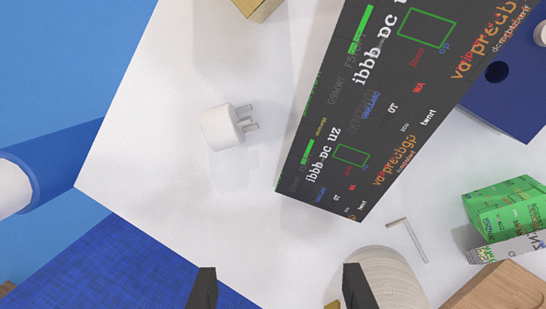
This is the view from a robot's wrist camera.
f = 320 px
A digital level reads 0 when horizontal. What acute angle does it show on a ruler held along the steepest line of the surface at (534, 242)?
38 degrees
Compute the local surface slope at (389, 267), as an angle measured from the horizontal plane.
87 degrees
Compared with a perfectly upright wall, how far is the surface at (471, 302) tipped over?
90 degrees
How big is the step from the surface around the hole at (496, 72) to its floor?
34mm
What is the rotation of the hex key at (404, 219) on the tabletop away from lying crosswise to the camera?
60 degrees
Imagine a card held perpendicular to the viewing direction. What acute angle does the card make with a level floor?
20 degrees
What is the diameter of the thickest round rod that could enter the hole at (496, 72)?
18mm
